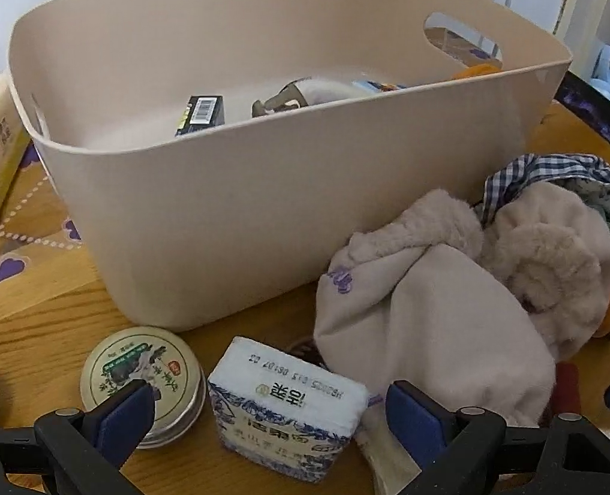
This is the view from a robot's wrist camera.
real distance point (303, 171) to point (468, 4) (inches) ... 9.5
camera-to-point (8, 47) distance (inches) ... 6.3
distance from camera to point (438, 120) (inches) ... 6.5
point (77, 141) camera range (inches) ... 10.9
point (468, 4) distance to camera (inches) ... 11.1
point (303, 171) camera range (inches) ... 5.9
point (295, 202) depth from viewpoint (inches) ... 6.3
lens-to-point (358, 63) distance (inches) ... 14.7
